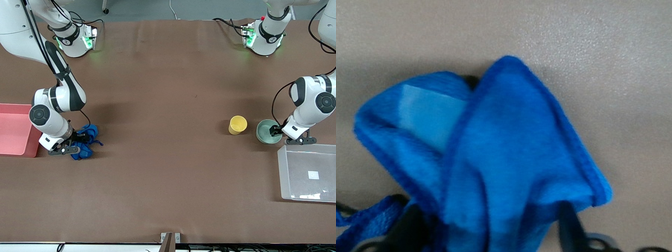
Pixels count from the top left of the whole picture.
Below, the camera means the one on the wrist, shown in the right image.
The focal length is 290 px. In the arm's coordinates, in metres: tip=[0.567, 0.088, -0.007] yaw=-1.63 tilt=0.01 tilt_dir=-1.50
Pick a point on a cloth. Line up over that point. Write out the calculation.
Cloth: pixel (501, 152)
Where the gripper would land: (491, 213)
Offset right in the image ≈ 0.006 m
Offset up in the image ≈ 0.045 m
Image right, in the arm's axes = (cos(yaw), sin(yaw)) = (cos(-1.63), sin(-1.63)) = (-0.059, -0.998)
Image up, in the arm's axes = (-sin(yaw), cos(yaw)) = (0.998, -0.059)
Move = offset right × image right + offset up × image up = 0.006 × (-0.059, -0.998) + 0.045 × (0.998, -0.059) = (0.045, -0.009) m
New position = tip + move = (0.567, 0.088) + (0.045, -0.009) = (0.612, 0.079) m
Distance to move = √(0.045² + (-0.009)²) = 0.046 m
Lined up before the move (within 0.02 m)? 0.046 ≥ 0.02, so no
